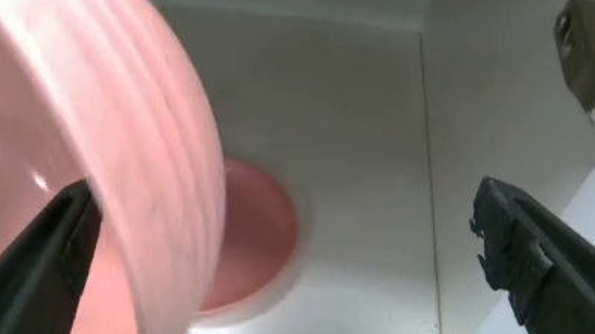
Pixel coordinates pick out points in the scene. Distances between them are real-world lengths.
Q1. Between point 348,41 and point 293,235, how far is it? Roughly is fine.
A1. 12 in

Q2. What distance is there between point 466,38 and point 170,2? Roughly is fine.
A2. 16 in

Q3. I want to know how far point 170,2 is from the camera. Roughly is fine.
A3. 25 in

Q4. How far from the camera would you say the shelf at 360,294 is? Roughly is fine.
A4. 14 in

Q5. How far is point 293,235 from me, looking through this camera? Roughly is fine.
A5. 14 in

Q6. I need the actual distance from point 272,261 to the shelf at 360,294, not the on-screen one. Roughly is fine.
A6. 3 in

